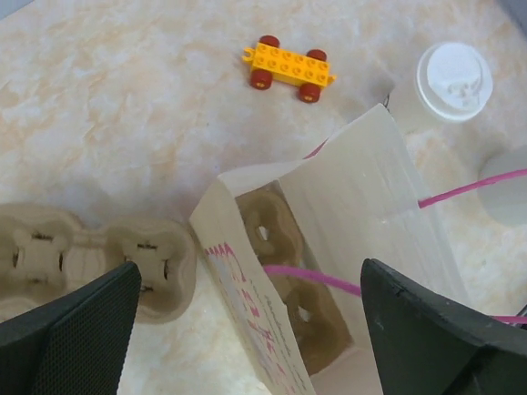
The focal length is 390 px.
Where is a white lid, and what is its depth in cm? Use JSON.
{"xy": [454, 70], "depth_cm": 42.0}
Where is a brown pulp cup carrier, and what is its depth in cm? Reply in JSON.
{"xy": [35, 255], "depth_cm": 40.7}
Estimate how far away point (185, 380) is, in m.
0.455
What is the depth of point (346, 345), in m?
0.450
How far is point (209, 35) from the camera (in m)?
0.502
